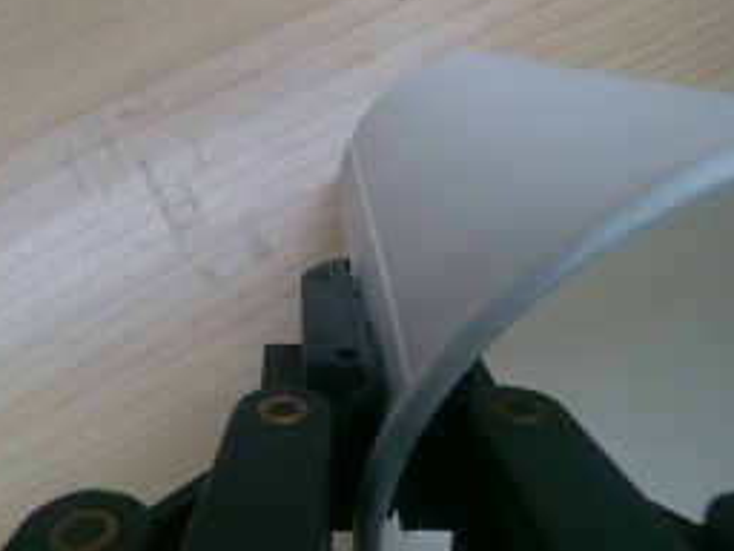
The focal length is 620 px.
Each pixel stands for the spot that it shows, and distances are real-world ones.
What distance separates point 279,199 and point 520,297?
13.0 cm

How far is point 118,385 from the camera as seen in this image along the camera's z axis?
173 millimetres

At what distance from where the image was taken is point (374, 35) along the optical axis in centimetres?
19.8

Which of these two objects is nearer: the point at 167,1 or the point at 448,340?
the point at 448,340

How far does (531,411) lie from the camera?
3.05 inches

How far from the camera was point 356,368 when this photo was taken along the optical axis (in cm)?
8.3

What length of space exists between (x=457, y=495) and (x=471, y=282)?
0.092 feet

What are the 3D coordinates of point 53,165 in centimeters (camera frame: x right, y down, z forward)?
(-9.2, -3.2, 17.3)

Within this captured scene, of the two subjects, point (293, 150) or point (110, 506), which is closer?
point (110, 506)

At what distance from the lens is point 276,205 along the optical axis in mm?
187

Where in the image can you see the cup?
(606, 262)

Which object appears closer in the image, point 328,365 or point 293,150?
point 328,365

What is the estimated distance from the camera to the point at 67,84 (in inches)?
6.93

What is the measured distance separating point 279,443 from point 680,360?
12.4 centimetres

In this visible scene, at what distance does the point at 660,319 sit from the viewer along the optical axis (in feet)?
0.531

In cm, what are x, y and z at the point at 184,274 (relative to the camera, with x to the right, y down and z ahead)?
(-5.4, 0.0, 17.9)

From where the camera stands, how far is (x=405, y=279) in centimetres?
8.8

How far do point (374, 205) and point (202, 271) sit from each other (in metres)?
0.073
